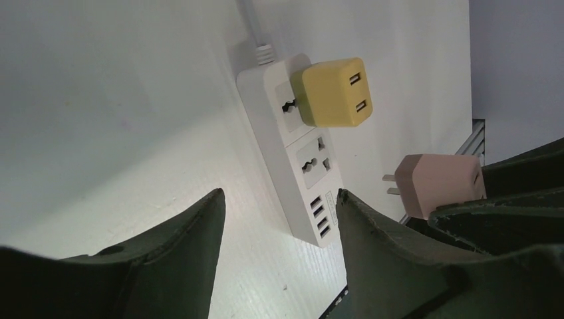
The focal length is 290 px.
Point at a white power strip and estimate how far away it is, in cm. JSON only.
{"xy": [294, 144], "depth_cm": 20.9}
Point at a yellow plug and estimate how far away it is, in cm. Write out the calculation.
Location: (330, 84)
Opposite edges: (297, 102), (368, 88)
Span in the image = sqrt((368 - 297)**2 + (102 - 88)**2) = 72 px
Physical span ~ 4.8 cm
Depth = focal length * physical span / span in the image = 290 * 4.8 / 72 = 19.3 cm
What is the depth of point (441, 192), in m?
0.172
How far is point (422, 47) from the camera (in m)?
0.388
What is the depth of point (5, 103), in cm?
12.8
